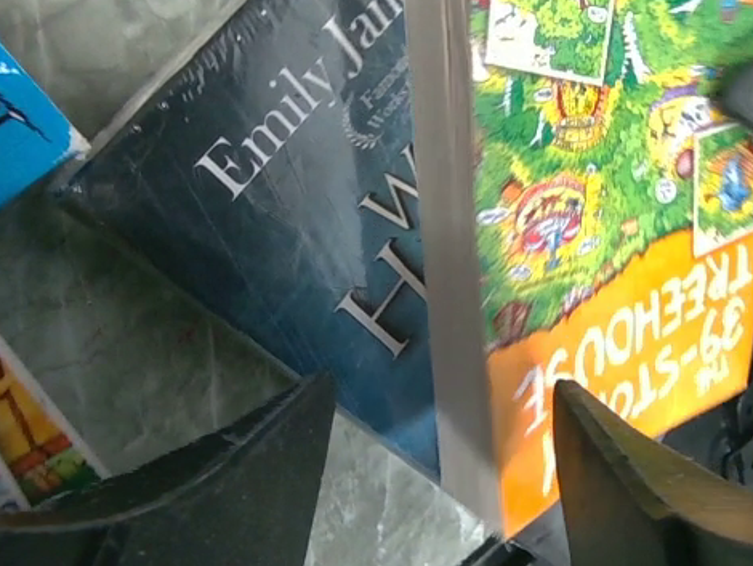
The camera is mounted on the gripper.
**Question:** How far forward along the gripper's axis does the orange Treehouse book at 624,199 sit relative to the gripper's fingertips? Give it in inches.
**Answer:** 1.8 inches in the pointing direction.

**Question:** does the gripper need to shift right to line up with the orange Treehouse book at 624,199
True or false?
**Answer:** true

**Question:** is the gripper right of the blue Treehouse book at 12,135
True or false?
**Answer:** true

